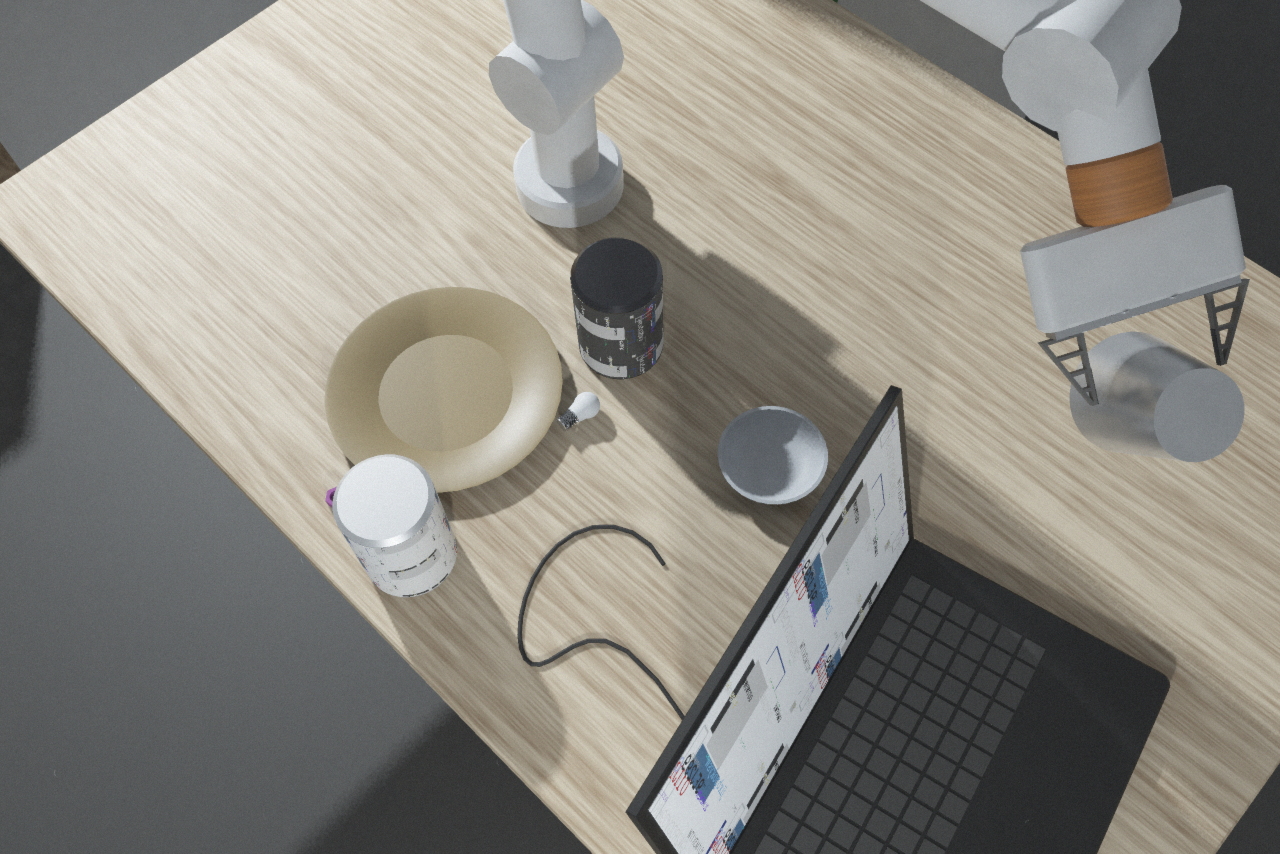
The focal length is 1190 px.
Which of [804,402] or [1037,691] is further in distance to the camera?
[804,402]

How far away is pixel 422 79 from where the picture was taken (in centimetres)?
119.7

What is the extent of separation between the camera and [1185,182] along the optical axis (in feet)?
6.13

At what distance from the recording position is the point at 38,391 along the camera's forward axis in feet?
5.69

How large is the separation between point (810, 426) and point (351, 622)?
0.82m

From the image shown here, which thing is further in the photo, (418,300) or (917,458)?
(418,300)

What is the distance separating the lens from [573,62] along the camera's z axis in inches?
37.62

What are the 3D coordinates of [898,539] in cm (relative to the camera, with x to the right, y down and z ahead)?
(19.6, 8.5, 90.2)

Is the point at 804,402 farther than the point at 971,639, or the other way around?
the point at 804,402

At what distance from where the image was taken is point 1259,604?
0.92m

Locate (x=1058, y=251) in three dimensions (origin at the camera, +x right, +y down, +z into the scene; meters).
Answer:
(0.269, -0.113, 0.764)

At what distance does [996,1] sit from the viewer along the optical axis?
2.383ft

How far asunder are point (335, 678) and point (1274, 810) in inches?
45.67

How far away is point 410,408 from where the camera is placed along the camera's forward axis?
1013 millimetres

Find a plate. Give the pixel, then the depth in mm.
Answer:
(445,385), 1023 mm

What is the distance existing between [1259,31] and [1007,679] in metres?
1.62

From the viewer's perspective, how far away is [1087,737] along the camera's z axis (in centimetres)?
86.1

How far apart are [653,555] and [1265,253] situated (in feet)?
4.33
